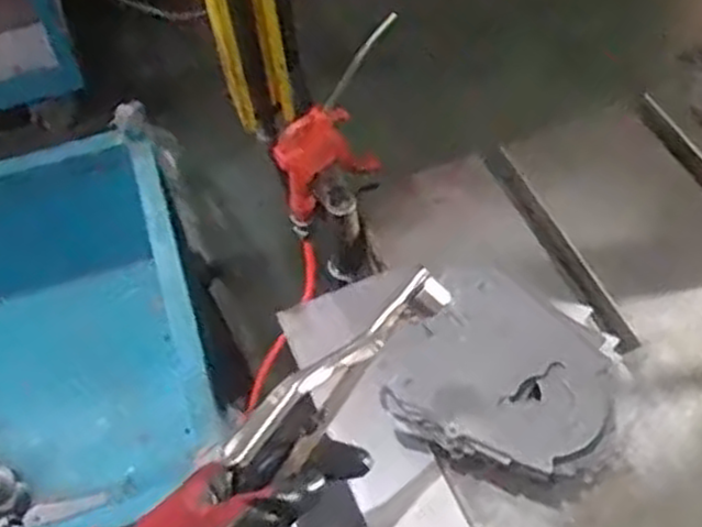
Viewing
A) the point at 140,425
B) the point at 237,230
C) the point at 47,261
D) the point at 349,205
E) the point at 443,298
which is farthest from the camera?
the point at 237,230

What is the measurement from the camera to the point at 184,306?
5.113 ft

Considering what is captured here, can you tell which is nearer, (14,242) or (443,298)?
(443,298)

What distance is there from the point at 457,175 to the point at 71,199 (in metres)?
1.05

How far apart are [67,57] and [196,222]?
52.8 centimetres

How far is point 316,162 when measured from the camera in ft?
2.40

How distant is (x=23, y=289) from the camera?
1715mm

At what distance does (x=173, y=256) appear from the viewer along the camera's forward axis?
1.53 m

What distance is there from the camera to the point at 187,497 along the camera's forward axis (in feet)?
1.51

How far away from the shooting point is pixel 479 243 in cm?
76.2

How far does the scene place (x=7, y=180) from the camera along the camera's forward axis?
1.53 metres

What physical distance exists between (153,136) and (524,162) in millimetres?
1012

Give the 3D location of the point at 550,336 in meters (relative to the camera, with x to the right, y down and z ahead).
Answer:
(0.144, 0.052, 0.599)

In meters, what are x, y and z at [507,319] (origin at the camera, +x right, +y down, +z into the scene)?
(0.116, 0.041, 0.618)

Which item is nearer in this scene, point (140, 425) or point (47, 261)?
point (140, 425)

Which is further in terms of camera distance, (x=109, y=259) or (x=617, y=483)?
(x=109, y=259)

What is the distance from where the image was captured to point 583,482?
58.1 centimetres

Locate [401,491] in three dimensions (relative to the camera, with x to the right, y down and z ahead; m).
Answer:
(0.036, 0.159, 0.594)

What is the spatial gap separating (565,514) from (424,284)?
204mm

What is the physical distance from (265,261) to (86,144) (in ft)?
1.99

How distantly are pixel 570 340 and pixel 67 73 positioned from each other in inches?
69.88

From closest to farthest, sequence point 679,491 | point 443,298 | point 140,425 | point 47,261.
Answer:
point 443,298 → point 679,491 → point 140,425 → point 47,261

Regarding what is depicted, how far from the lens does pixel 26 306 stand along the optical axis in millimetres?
1734
